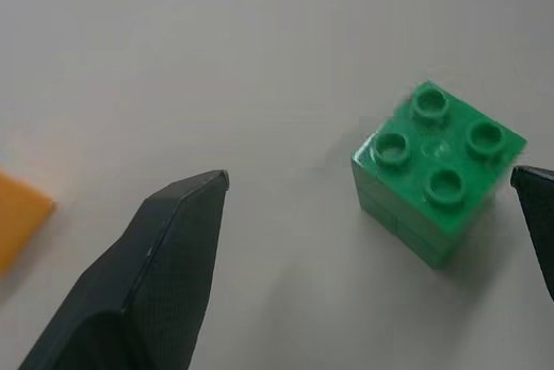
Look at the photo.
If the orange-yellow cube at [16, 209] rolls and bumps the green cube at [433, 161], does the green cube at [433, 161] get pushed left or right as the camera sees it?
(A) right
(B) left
(A) right

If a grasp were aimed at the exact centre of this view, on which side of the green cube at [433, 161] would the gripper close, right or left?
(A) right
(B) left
(B) left

